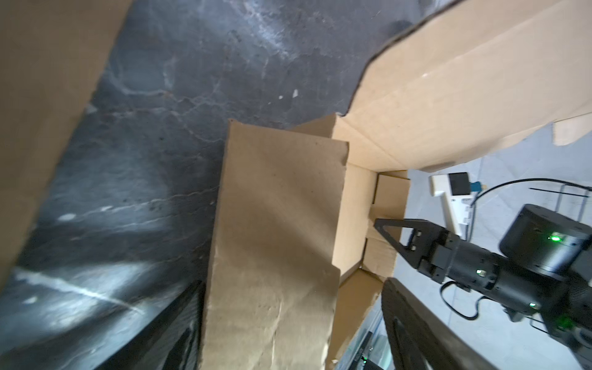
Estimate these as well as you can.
delta to the box near (488, 73) (gripper frame) - right by 7.0 cm; up by 8.5 cm; forward by 1.9 cm
the cardboard near (56, 35) sideways correction - left by 6.8 cm
the cardboard near (56, 35) depth along approach from the fingertips - 0.9 cm
